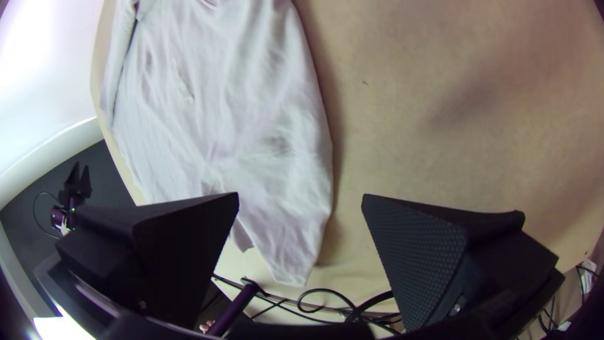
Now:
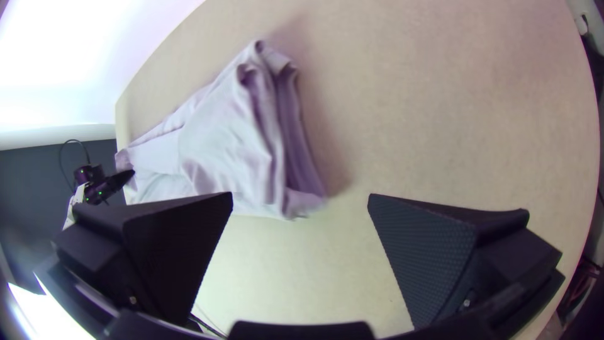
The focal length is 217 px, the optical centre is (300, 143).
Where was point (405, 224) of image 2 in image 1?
on the gripper
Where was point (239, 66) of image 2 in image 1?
out of view
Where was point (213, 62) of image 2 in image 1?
out of view
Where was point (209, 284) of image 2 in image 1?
hidden
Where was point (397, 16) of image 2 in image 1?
out of view
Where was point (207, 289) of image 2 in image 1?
hidden
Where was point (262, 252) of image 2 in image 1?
[191, 104]
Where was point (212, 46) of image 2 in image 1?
out of view
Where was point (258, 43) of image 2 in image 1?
out of view
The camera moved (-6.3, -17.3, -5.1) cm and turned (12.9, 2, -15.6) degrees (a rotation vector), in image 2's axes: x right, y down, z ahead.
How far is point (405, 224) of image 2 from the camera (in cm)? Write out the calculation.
In image 1: it moves with the camera, so can't triangulate
Estimated depth ≈ 7.2 cm
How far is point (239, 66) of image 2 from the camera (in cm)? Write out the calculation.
In image 1: out of view, so can't triangulate
Estimated depth ≈ 19.7 cm
